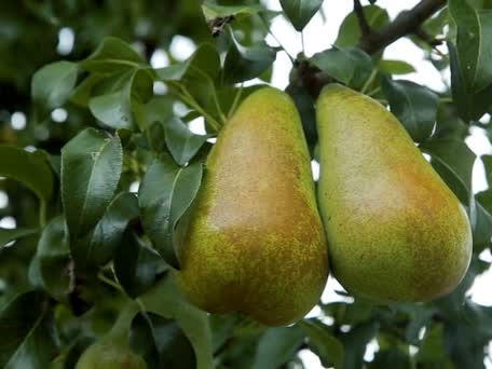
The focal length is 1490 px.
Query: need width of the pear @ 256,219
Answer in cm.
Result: ~5.8 cm
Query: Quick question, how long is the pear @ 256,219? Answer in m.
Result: ~0.104 m
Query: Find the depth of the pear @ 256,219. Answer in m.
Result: ~0.667 m
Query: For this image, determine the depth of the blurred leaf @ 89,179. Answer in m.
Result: ~0.695 m
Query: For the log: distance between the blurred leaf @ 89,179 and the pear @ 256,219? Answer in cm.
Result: ~8.6 cm
